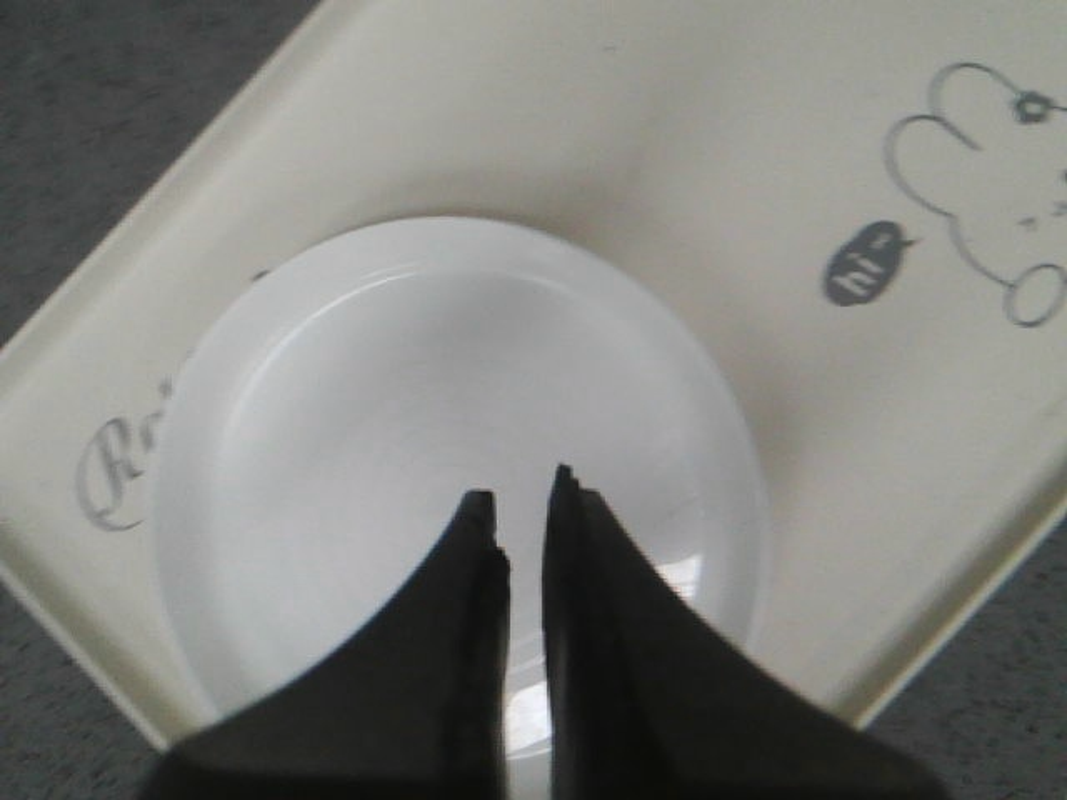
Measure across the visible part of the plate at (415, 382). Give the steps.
Physical span ~ 18.2 cm
Edge pixels: (155, 443), (766, 516)
Span in the image = sqrt((766 - 155)**2 + (516 - 443)**2) = 615 px
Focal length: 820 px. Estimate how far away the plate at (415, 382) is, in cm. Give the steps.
Depth = focal length * physical span / span in the image = 820 * 18.2 / 615 = 24.3 cm
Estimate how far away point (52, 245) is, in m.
0.28
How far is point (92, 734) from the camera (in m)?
0.26
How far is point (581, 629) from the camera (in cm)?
9.6
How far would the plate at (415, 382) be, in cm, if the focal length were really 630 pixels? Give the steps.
Depth = focal length * physical span / span in the image = 630 * 18.2 / 615 = 18.6 cm
